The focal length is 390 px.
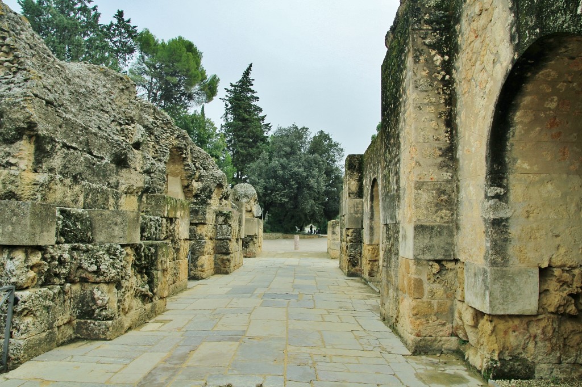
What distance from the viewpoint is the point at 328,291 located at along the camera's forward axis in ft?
25.1

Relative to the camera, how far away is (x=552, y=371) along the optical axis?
10.7 feet

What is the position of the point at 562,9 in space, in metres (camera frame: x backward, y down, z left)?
(-2.44, -1.14, -1.68)

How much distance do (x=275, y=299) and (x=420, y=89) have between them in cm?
406

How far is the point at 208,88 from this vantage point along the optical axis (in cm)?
3198

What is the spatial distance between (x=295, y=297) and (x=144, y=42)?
29.0 metres

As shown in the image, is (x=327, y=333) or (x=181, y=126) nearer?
(x=327, y=333)

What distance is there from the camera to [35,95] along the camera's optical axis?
144 inches

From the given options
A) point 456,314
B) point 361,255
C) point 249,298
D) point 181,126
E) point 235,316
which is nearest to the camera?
point 456,314

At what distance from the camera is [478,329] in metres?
3.60

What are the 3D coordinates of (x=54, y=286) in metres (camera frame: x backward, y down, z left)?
(-3.78, 0.89, 2.27)

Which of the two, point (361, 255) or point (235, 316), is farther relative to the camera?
point (361, 255)

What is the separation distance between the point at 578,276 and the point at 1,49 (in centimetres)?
546

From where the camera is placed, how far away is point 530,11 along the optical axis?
280 cm

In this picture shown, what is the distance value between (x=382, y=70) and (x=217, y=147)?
2740cm

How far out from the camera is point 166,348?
401 cm

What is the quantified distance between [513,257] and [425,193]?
1.10 metres

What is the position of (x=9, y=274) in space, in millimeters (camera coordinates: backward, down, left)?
(-3311, 684, 2358)

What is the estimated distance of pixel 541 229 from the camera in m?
3.32

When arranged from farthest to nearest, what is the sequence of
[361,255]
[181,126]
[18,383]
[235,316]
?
[181,126] > [361,255] > [235,316] > [18,383]

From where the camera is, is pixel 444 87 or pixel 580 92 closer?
pixel 580 92

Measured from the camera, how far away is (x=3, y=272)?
329 cm

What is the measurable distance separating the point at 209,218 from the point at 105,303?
5.51 metres
